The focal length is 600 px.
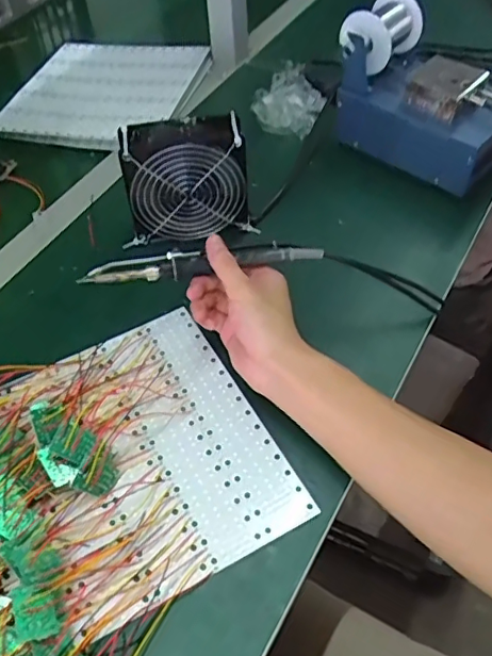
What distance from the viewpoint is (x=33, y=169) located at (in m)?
0.795

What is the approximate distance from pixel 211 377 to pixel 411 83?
39.7 cm

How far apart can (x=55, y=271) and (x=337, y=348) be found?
308mm

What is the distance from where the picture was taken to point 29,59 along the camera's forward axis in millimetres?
1060

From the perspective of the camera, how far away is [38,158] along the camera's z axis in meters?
0.788

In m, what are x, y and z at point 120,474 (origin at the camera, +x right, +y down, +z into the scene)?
(-0.100, 0.117, 0.473)

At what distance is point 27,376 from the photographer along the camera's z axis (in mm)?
533

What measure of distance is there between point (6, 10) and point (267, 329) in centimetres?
88.2

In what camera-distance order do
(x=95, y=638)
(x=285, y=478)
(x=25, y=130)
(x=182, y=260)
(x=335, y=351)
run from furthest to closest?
(x=25, y=130) > (x=335, y=351) > (x=182, y=260) > (x=285, y=478) > (x=95, y=638)

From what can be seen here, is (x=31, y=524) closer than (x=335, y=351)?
Yes

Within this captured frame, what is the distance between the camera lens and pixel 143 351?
0.555 meters

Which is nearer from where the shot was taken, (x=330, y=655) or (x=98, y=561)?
(x=98, y=561)

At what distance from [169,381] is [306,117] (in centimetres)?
41.3

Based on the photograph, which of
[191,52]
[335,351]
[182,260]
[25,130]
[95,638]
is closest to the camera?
[95,638]

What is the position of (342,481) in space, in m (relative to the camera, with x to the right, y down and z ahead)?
(0.077, 0.123, 0.475)

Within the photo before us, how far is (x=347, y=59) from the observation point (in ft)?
2.181

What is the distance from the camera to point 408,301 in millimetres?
574

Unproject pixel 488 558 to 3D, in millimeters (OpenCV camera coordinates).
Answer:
(160, 153, 397)

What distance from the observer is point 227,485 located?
46.8 centimetres

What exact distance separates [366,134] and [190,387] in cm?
37.3

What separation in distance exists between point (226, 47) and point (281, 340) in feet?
1.784

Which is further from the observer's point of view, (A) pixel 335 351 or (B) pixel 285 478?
(A) pixel 335 351

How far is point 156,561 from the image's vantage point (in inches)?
16.94
